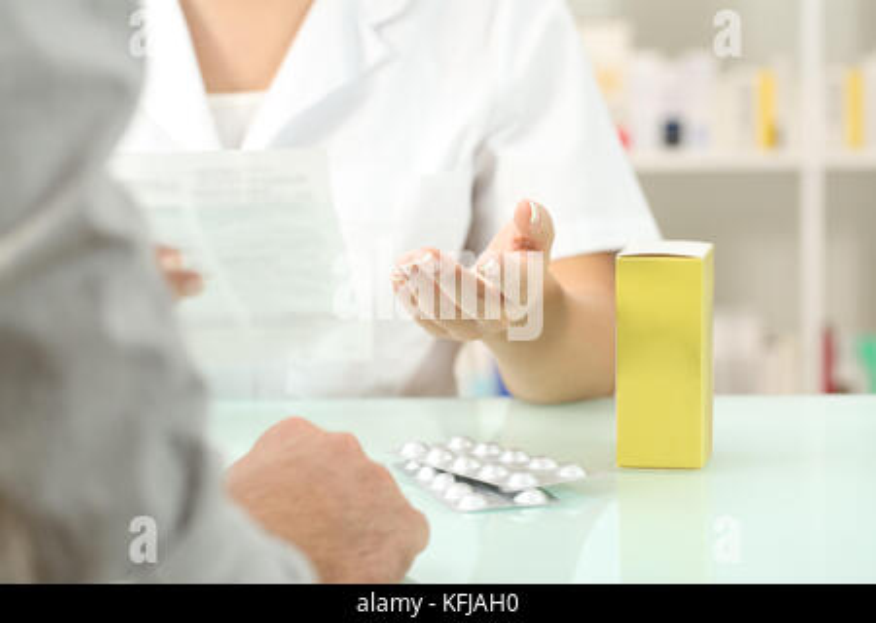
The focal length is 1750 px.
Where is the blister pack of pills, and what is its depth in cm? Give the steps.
Location: (493, 464)
Edges: (400, 450), (583, 477)
Size in pixels = √((583 - 400)² + (477 - 450)²) = 185 px
Real size ≈ 10.4 cm
Depth = focal length × real size / size in pixels = 1750 × 10.4 / 185 = 98.4 cm
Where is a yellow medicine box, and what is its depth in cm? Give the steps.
Location: (664, 355)
Edges: (662, 466), (666, 242)
Size in pixels = √((666 - 662)² + (466 - 242)²) = 224 px
Real size ≈ 13.0 cm
Depth = focal length × real size / size in pixels = 1750 × 13.0 / 224 = 101.6 cm
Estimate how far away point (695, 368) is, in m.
1.01
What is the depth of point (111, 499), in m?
0.66
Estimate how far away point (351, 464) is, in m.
0.87
